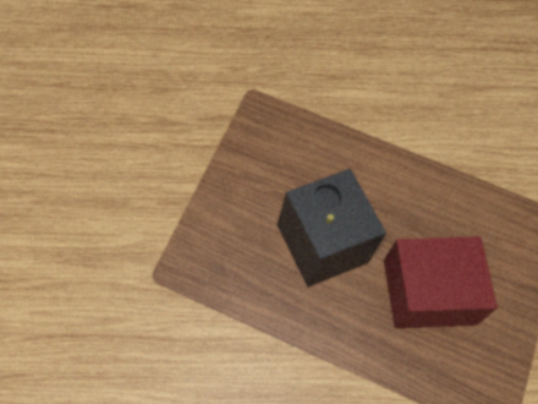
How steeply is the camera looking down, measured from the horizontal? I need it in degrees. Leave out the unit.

64

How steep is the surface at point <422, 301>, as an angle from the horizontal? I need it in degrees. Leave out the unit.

0

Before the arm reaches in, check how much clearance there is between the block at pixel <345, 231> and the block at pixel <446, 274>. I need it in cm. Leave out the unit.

1.4

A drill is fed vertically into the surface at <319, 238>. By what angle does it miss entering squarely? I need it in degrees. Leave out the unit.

1

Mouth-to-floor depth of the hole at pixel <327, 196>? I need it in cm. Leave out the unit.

0.9

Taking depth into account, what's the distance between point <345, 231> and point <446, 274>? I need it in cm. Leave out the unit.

9.9

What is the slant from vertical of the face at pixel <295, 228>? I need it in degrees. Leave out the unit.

0

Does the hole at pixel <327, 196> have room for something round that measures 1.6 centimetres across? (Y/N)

Y

